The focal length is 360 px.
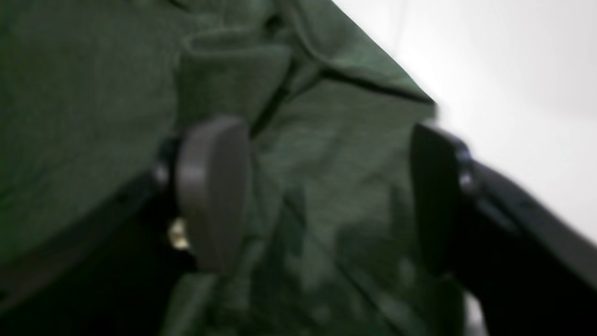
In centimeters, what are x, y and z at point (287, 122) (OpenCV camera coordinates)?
(-0.6, -2.9, 23.2)

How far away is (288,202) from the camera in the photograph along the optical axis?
230mm

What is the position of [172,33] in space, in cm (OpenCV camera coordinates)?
(-8.5, -9.1, 25.1)

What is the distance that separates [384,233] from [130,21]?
8.82 inches

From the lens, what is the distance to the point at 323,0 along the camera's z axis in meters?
0.223

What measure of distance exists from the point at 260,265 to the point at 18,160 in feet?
0.660

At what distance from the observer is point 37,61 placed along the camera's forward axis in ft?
0.904

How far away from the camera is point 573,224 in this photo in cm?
19.4

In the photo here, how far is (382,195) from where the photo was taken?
21.7cm

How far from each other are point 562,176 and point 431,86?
91 mm

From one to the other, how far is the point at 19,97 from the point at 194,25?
14.6cm

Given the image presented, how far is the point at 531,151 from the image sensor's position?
0.200m

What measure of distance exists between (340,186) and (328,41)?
8.9cm

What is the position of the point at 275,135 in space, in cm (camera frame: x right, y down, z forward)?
(-1.4, -2.1, 23.4)

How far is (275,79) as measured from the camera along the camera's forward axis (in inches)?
8.31

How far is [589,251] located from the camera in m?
0.058

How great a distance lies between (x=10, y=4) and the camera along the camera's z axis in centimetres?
27.9

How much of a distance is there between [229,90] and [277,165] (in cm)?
5.5
